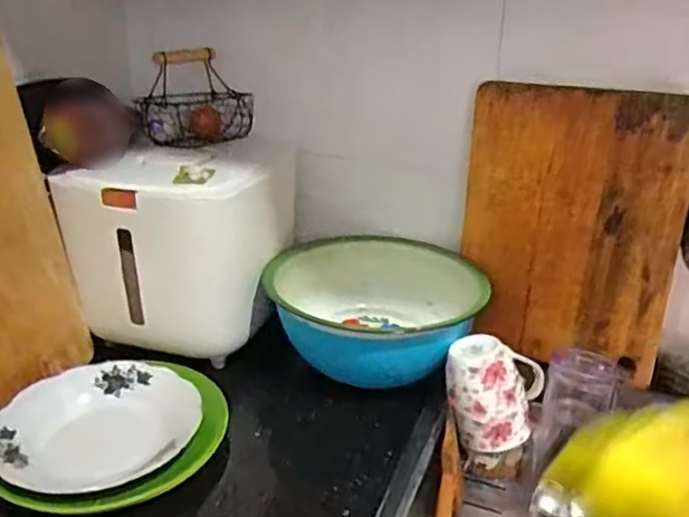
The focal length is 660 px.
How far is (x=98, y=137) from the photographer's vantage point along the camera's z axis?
0.88 m

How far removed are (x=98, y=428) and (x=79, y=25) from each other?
60.0cm

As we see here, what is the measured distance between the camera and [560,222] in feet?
2.70

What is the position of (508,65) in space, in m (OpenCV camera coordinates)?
(0.202, -0.239, 0.827)

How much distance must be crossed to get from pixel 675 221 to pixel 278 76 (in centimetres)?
53.8

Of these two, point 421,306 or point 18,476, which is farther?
point 421,306

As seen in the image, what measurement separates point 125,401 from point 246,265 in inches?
8.22

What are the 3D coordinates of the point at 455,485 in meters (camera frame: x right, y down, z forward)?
(0.105, 0.217, 0.652)

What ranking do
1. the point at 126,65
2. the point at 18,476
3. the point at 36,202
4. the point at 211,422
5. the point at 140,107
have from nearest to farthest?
1. the point at 18,476
2. the point at 211,422
3. the point at 36,202
4. the point at 140,107
5. the point at 126,65

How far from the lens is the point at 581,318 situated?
33.17 inches

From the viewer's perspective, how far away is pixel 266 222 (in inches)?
31.38

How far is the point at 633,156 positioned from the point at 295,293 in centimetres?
42.9

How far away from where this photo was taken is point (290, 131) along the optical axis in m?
0.93

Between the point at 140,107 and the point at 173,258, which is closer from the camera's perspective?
the point at 173,258

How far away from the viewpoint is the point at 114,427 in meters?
0.73

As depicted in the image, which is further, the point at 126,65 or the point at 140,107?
the point at 126,65

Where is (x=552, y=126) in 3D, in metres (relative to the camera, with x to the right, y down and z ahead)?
(0.245, -0.157, 0.798)

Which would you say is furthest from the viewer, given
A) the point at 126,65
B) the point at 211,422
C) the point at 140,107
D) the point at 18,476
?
the point at 126,65

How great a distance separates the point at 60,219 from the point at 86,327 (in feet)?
0.47

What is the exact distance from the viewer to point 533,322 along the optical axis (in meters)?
0.88

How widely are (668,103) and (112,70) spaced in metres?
0.80

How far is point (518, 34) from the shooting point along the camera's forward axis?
0.81 m

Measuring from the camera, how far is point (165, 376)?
77.5 cm
